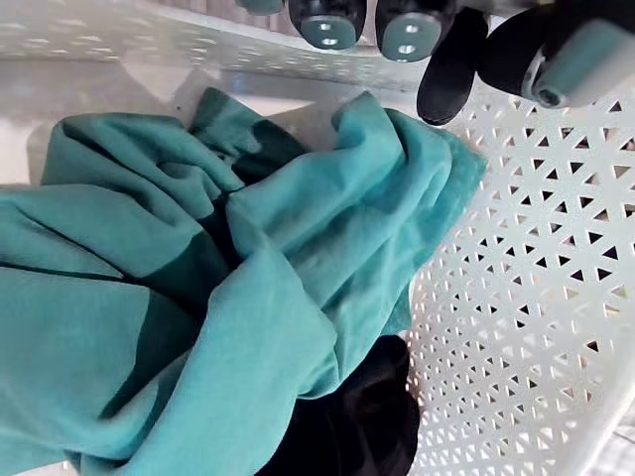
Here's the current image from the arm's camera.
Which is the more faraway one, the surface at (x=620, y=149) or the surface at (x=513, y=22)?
the surface at (x=620, y=149)
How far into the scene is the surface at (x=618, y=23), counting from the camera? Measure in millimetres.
approximately 50 mm
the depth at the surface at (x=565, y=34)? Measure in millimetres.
approximately 35 mm
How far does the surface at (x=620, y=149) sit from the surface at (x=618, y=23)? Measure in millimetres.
approximately 112 mm
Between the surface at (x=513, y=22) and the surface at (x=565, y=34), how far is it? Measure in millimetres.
approximately 20 mm
